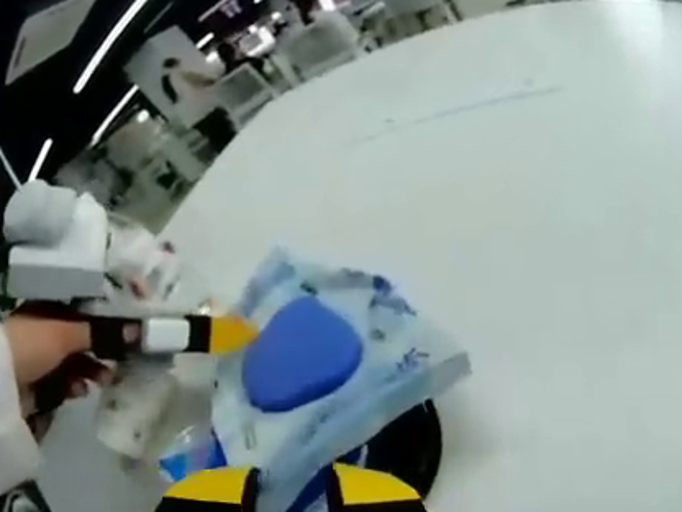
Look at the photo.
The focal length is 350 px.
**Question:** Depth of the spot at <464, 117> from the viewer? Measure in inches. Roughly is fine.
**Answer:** The range from the camera to the spot at <464, 117> is 14in.

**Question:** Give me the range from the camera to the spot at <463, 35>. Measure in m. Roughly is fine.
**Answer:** In camera coordinates, the spot at <463, 35> has a depth of 0.63m.

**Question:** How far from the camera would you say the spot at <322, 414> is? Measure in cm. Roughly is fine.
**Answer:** The spot at <322, 414> has a depth from the camera of 14cm.

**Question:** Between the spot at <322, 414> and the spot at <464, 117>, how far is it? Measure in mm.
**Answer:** Between the spot at <464, 117> and the spot at <322, 414>, the distance is 352mm.

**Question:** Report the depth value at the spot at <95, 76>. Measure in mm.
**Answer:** From the viewpoint of this photo, the spot at <95, 76> is 3478mm away.

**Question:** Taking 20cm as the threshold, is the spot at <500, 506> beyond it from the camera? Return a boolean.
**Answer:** false

